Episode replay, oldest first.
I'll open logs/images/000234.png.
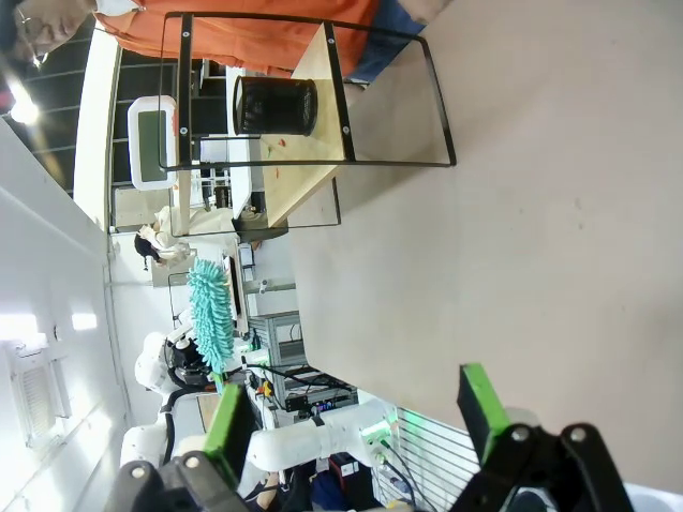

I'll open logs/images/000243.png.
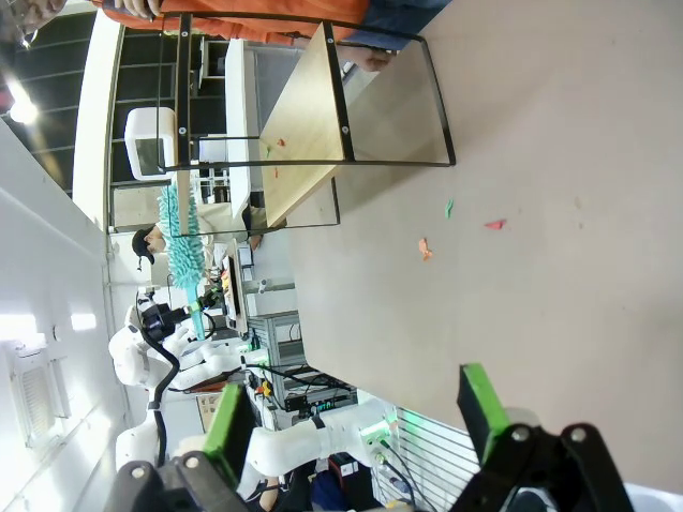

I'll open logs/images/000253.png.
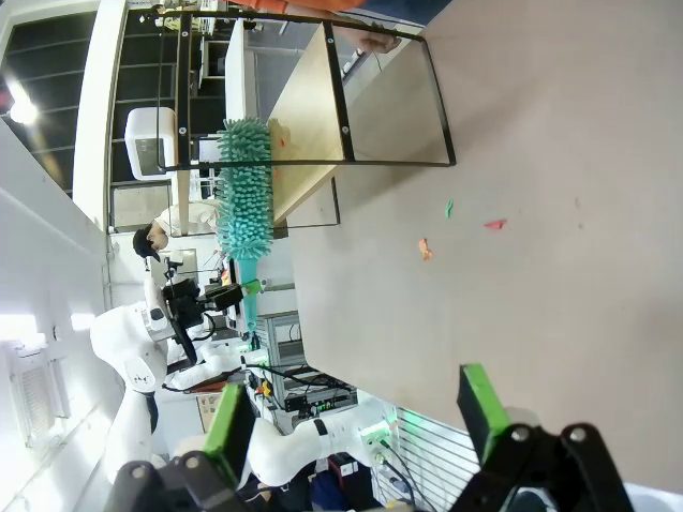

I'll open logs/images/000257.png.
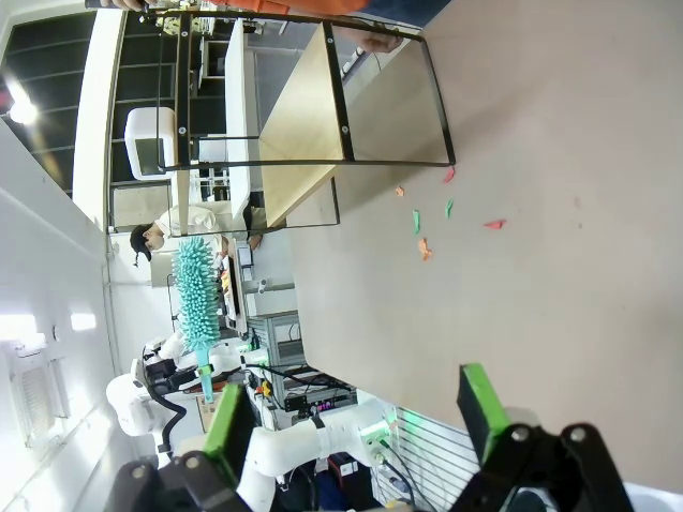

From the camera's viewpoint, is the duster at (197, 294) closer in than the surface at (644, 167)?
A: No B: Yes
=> A
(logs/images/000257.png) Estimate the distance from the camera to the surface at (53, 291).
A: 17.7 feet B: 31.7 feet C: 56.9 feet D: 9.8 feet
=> D
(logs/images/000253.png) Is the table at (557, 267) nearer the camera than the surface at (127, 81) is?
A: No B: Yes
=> B
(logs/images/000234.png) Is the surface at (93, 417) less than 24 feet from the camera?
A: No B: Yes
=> B
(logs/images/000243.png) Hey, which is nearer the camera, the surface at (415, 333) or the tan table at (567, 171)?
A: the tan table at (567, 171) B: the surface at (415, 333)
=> A
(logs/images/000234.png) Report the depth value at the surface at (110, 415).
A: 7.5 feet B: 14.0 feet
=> B
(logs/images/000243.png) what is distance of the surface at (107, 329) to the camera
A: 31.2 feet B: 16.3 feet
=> B
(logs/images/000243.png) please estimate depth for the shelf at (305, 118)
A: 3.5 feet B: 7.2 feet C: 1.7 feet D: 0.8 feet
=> C
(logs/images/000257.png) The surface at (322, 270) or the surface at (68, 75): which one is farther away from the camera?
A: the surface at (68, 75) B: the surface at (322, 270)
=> A
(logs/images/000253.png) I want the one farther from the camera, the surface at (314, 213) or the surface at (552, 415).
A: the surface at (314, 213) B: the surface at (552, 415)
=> A
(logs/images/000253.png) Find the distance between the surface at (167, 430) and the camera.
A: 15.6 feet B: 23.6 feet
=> A
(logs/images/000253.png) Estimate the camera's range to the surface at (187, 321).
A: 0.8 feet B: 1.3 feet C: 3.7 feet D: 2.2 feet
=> D
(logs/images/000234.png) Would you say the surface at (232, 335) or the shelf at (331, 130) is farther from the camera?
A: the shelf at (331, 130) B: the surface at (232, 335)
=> B
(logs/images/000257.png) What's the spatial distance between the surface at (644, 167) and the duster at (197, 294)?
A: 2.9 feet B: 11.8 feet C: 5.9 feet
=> A
